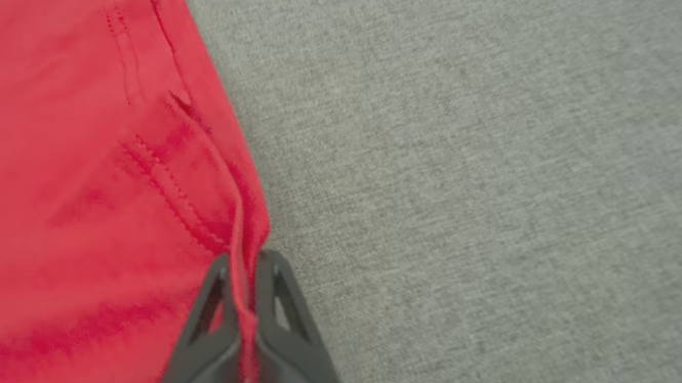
I want to know how far the point at x=303, y=208 is from the camera. Answer: Around 5.8 inches
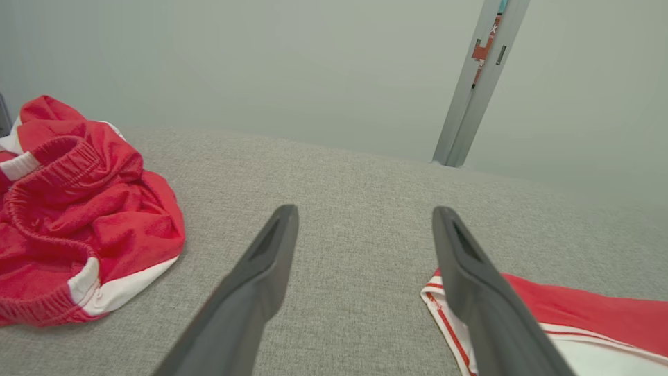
I want to know how far the point at x=303, y=275 is from the camera. Answer: Around 9.5 inches
